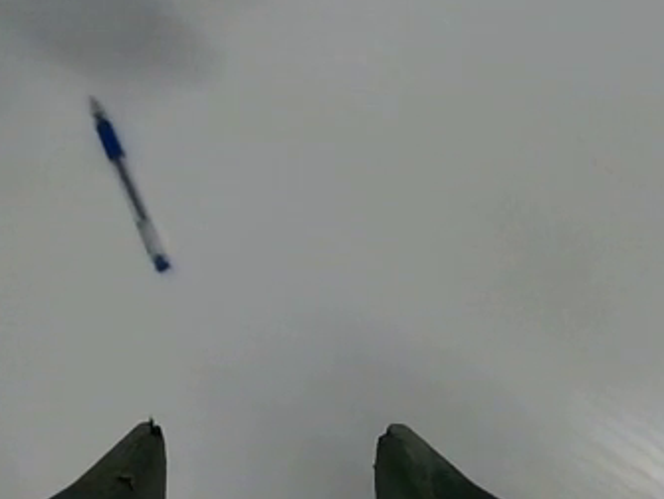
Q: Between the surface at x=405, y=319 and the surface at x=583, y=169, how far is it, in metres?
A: About 0.11 m.
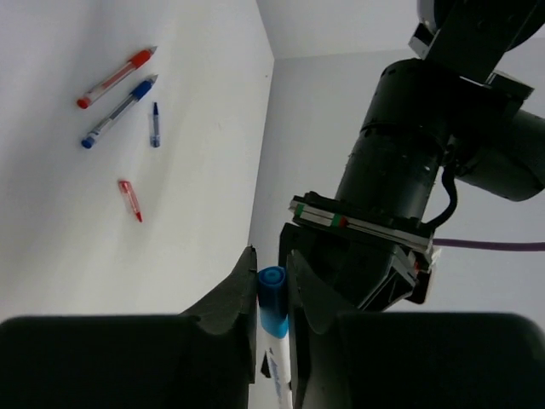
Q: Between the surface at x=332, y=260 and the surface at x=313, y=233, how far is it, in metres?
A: About 0.02 m.
